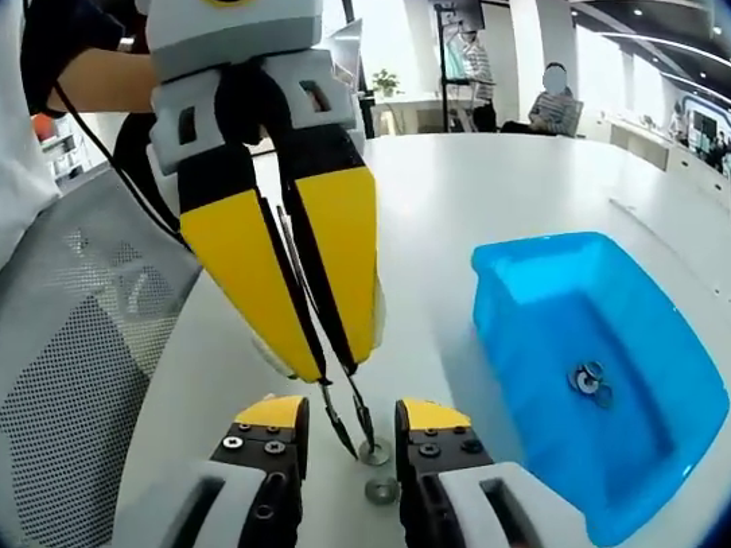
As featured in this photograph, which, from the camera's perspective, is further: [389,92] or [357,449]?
[389,92]

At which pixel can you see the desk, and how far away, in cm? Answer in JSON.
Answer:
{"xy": [462, 199], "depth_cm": 33.1}

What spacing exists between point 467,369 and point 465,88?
7.019 ft

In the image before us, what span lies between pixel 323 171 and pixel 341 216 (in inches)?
0.55

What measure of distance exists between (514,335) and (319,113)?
0.405 feet

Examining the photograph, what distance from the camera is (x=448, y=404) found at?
13.7cm

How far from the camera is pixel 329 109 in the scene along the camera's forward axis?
81mm

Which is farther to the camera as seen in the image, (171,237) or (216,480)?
(171,237)

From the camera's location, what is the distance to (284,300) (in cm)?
7.1

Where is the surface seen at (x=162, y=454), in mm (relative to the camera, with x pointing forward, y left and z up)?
(113, 122, -111)

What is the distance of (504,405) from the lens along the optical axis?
0.13 metres

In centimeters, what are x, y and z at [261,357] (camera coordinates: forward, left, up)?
(17.5, 6.8, -5.6)

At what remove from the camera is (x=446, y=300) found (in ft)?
0.66

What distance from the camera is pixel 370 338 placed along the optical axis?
0.08 m

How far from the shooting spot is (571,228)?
0.26 m

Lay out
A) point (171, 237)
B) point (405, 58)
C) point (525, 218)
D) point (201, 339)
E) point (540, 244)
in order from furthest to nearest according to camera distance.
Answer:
point (405, 58), point (525, 218), point (171, 237), point (201, 339), point (540, 244)

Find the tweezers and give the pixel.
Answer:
(364,422)

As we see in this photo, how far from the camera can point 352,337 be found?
0.247ft

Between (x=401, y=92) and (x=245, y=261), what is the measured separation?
335.1 centimetres
